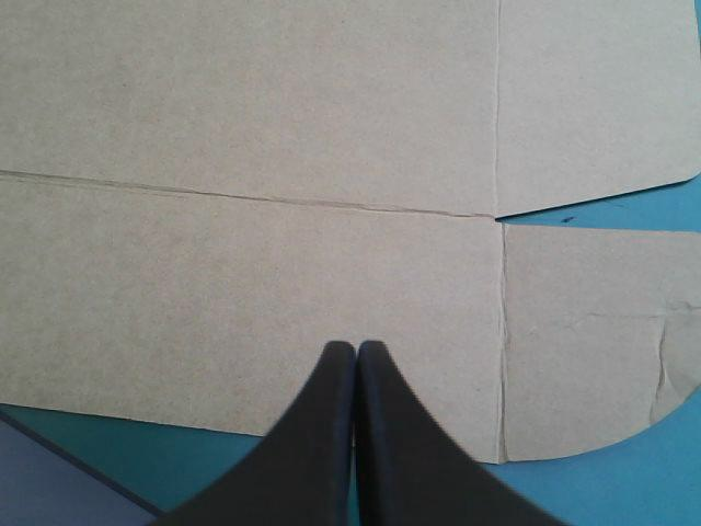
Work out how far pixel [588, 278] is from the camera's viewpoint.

23.0 centimeters or so.

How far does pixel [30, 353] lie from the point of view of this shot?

Somewhere near 22.0 centimeters.

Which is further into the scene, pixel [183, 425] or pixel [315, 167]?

Probably pixel [315, 167].

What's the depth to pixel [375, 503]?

I'd estimate 7.0 centimeters.

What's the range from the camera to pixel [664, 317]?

Roughly 22.3 centimeters.

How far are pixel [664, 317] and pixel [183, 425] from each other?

About 19.7 centimeters apart.

